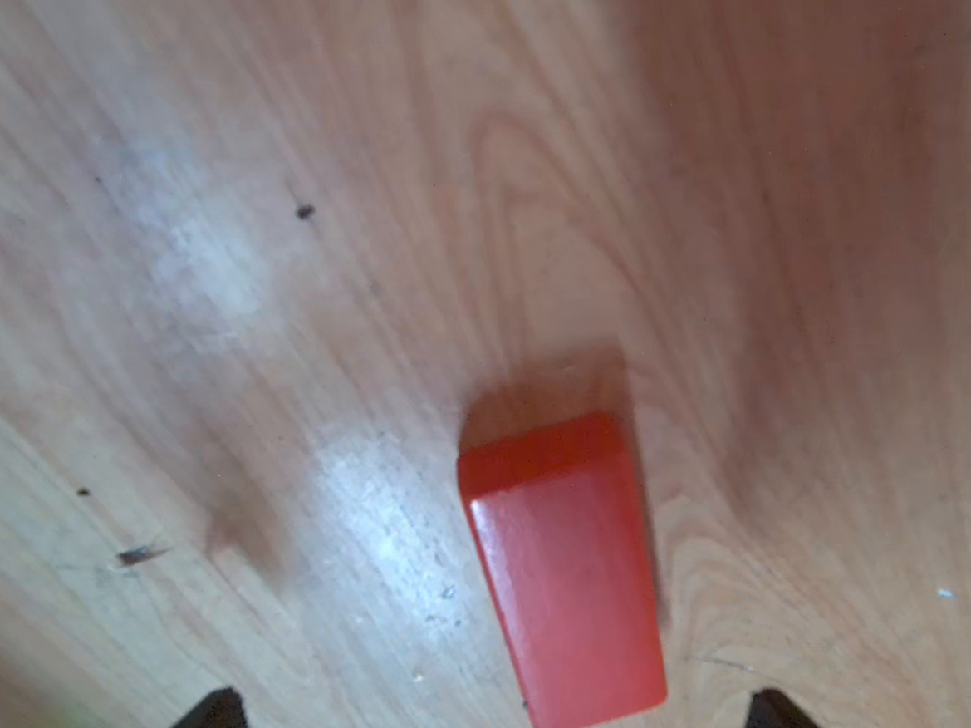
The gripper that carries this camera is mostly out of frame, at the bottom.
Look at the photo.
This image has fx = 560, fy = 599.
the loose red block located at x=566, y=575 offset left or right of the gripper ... right: 1.3 centimeters
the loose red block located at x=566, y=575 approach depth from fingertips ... 1.3 centimeters
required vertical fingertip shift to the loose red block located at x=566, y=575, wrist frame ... up: 1.8 centimeters
